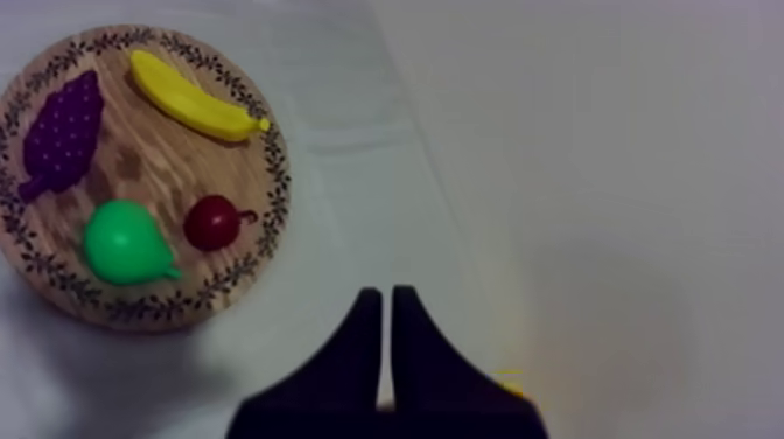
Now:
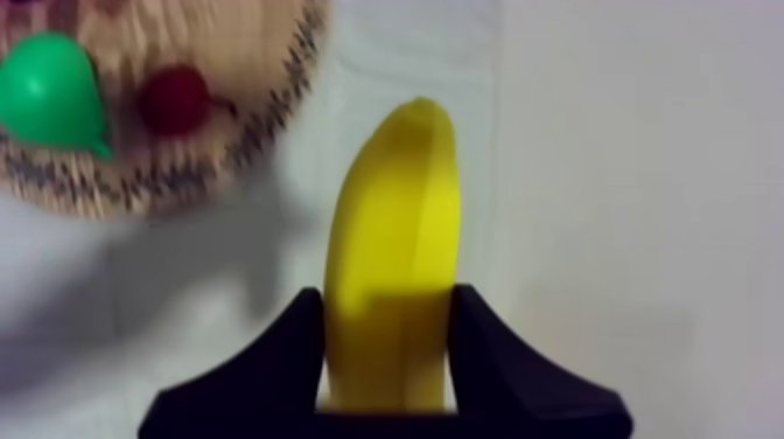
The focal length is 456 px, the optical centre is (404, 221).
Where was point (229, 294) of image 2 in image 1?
[300, 345]
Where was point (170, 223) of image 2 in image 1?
[240, 309]
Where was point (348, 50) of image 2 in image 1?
[301, 145]
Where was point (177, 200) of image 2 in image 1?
[239, 289]
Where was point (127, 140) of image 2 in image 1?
[188, 262]
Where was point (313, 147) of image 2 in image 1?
[309, 220]
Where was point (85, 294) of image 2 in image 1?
[201, 385]
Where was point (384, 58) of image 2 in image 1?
[326, 140]
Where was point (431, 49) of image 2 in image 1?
[353, 120]
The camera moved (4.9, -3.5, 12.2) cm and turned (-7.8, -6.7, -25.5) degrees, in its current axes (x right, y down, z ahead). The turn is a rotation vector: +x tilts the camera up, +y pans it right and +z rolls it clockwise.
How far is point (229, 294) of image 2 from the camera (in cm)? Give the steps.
In image 1: (300, 345)
Lens distortion: too large to triangulate
Depth ≈ 31.3 cm
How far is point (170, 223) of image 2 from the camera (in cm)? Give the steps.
In image 1: (240, 309)
Lens distortion: too large to triangulate
Depth ≈ 28.2 cm
